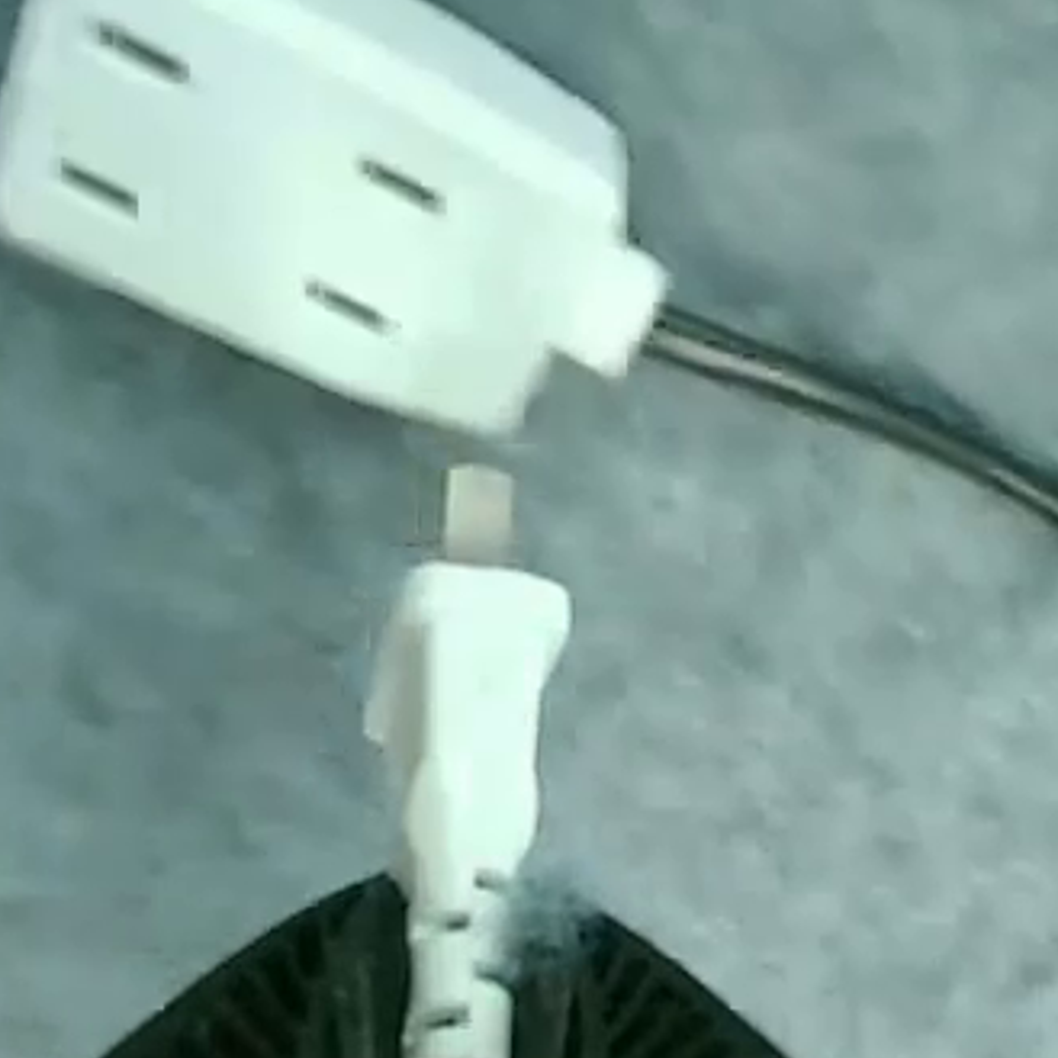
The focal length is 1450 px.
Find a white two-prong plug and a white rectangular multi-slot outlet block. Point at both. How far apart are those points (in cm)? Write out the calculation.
White two-prong plug: pixel (458, 699), depth ≈ 12.6 cm
White rectangular multi-slot outlet block: pixel (303, 184), depth ≈ 12.2 cm
Gap in the image plane ≈ 4.5 cm
Depth gap = 12.6 - 12.2 = 0.4 cm
Straight-line distance = sqrt(gap in the image plane^2 + depth gap^2) = sqrt(4.5^2 + 0.4^2) = 4.5 cm
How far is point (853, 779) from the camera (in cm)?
17.1
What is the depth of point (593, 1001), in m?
0.12
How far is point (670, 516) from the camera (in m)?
0.15
